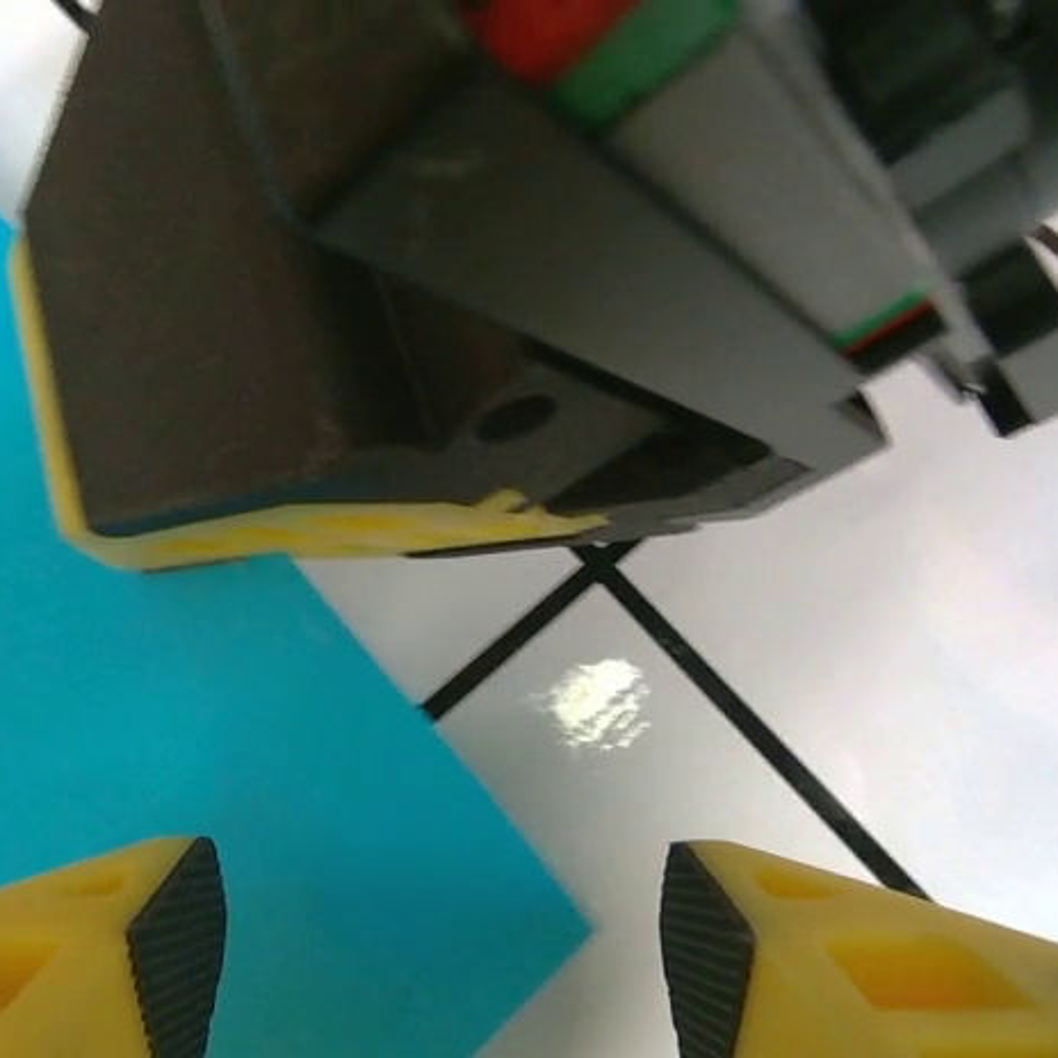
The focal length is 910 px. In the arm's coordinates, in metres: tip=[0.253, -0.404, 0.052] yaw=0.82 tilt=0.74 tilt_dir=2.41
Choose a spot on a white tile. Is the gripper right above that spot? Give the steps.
White tile: pixel (942, 621)
Where the gripper would land: (445, 860)
Gap right in the picture ≈ 0.078 m
Gap up in the picture ≈ 0.036 m
Picture right, in the arm's axes = (cos(yaw), sin(yaw)) = (cos(0.82), sin(0.82)) = (0.682, 0.731)
Picture up, in the arm's axes = (-sin(yaw), cos(yaw)) = (-0.731, 0.682)
Move = gap right * picture right + gap up * picture up = 0.078 * (0.682, 0.731) + 0.036 * (-0.731, 0.682) = (0.027, 0.082) m
New position = tip + move = (0.253, -0.404) + (0.027, 0.082) = (0.280, -0.322) m
Length of the move = sqrt(0.027^2 + 0.082^2) = 0.086 m
Lined up (within 0.02 m)? 0.086 >= 0.02, so no
